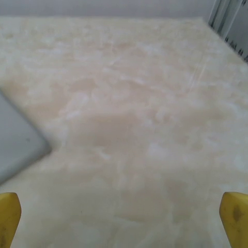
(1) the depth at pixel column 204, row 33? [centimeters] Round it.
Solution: about 39 cm
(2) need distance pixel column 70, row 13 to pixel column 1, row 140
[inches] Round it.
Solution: about 13 in
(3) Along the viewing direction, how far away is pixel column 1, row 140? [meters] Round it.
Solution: about 0.17 m
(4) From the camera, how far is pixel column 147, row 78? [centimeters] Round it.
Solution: about 27 cm
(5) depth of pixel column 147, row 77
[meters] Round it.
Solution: about 0.27 m
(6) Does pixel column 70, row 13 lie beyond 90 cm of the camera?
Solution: no
